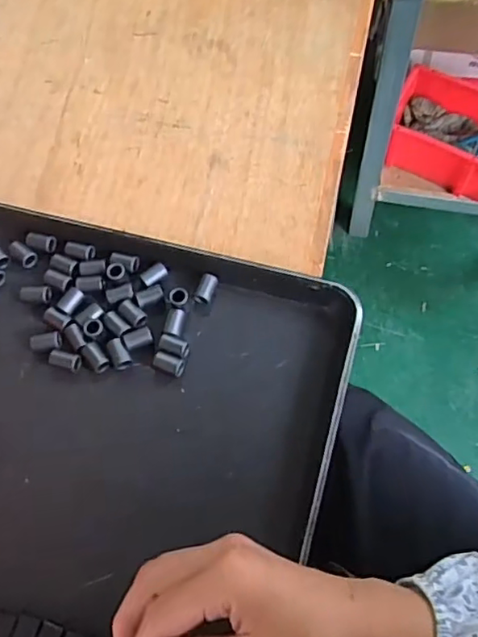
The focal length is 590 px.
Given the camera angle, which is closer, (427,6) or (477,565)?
(477,565)

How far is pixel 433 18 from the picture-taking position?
3.519 feet

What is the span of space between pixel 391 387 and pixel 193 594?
92.5 cm

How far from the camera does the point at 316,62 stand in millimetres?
538

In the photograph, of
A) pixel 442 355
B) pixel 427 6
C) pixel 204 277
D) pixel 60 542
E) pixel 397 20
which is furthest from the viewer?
pixel 442 355

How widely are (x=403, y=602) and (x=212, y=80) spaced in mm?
445

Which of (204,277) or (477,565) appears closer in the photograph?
(477,565)

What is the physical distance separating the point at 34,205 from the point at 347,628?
391 mm

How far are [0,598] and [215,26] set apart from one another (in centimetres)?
51.2

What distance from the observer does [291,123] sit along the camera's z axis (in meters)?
0.512

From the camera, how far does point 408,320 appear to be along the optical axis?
4.029 feet

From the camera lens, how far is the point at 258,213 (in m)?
0.482

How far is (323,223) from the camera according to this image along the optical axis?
0.472 meters

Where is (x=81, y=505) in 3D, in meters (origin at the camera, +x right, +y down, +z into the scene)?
(-0.107, 0.126, 0.403)

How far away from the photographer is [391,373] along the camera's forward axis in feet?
3.895

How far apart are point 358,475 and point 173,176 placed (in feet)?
0.936

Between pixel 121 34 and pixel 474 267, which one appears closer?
pixel 121 34

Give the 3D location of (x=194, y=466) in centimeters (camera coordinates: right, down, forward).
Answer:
(-3.0, 10.0, 40.4)

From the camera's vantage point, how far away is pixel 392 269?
126.2cm

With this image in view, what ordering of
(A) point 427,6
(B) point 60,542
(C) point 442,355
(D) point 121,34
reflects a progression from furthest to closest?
(C) point 442,355 → (A) point 427,6 → (D) point 121,34 → (B) point 60,542

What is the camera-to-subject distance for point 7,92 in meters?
0.553

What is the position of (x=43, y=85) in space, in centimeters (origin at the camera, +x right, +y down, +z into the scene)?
(-18.7, -22.3, 55.4)

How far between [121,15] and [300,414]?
1.423ft
